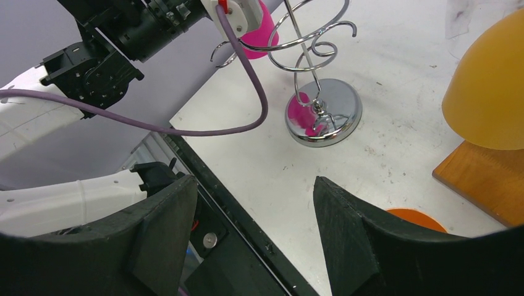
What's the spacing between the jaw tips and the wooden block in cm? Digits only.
36.1
